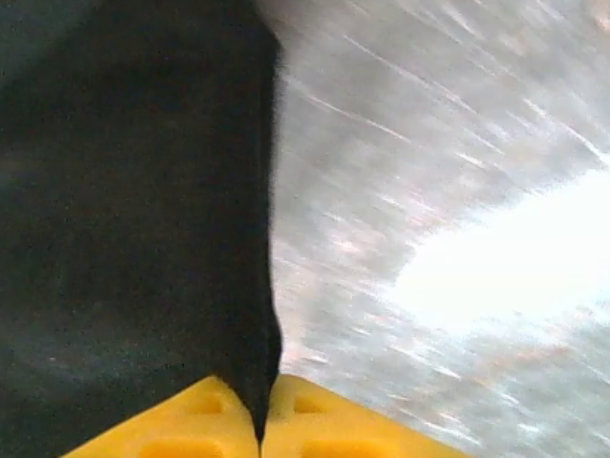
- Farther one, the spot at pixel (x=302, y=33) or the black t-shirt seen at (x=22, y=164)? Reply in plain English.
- The black t-shirt seen at (x=22, y=164) lies farther out.
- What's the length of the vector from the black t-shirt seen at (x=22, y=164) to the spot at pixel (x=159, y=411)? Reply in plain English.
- Just about 5.8 inches.
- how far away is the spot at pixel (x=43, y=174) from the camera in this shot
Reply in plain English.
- I'd say 7.6 inches.
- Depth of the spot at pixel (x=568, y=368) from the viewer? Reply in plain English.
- Roughly 7.0 inches.
